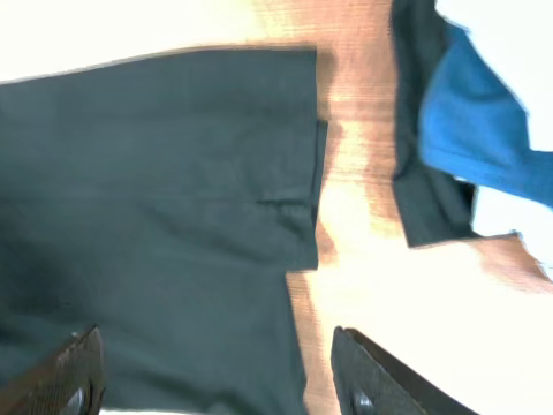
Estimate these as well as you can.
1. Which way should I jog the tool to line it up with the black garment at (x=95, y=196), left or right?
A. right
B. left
B
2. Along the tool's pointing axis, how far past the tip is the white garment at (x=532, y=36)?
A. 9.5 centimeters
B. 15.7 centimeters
A
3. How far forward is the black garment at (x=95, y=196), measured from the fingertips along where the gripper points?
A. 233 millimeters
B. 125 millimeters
A
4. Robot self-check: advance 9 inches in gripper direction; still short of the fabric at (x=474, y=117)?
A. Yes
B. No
B
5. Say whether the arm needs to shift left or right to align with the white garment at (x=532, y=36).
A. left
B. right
B
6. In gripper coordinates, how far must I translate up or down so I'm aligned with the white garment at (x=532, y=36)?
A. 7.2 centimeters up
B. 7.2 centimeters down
A
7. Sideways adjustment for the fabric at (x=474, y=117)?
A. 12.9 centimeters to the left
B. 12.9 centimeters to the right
B
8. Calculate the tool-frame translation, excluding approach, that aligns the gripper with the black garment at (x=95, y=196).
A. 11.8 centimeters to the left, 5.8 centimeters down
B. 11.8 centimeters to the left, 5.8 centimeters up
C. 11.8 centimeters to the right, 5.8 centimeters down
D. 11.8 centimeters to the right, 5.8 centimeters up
A
